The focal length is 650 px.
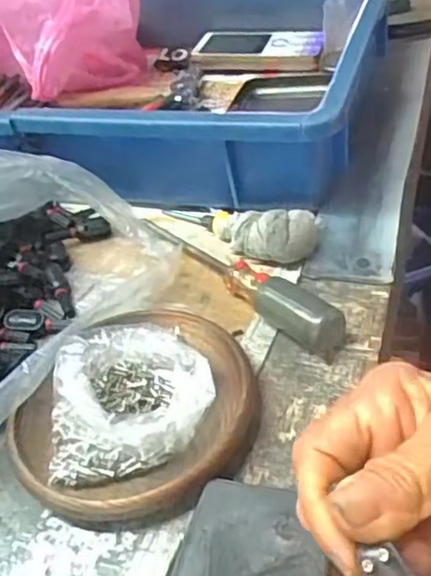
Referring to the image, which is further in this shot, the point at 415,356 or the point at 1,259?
the point at 415,356

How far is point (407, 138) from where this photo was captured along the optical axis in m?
0.47

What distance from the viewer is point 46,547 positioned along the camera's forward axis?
0.927 ft

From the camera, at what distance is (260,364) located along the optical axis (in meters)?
0.34

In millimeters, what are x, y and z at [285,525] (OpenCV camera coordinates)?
(28, 92, 259)

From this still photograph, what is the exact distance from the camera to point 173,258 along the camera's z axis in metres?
0.41

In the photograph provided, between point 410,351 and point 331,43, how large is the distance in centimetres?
63.4

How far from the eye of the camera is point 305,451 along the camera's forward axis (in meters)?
0.22

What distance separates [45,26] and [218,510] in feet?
1.26

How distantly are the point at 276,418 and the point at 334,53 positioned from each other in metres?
0.35

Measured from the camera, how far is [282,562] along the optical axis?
0.817 ft

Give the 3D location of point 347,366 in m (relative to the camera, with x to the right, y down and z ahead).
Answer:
(0.067, 0.039, 0.330)

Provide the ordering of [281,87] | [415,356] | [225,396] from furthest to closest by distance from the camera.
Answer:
[415,356], [281,87], [225,396]

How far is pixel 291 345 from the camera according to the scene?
344 mm

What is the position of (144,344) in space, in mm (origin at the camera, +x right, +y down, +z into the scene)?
(-35, 28, 328)

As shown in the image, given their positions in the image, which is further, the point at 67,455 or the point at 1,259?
the point at 1,259

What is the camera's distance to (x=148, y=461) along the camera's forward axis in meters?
0.29

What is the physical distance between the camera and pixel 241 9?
614mm

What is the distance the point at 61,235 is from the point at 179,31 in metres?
0.31

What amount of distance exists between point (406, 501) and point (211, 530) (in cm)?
8.9

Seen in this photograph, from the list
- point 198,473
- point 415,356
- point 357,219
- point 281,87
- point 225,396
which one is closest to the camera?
point 198,473

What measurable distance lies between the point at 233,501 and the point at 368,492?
0.262ft
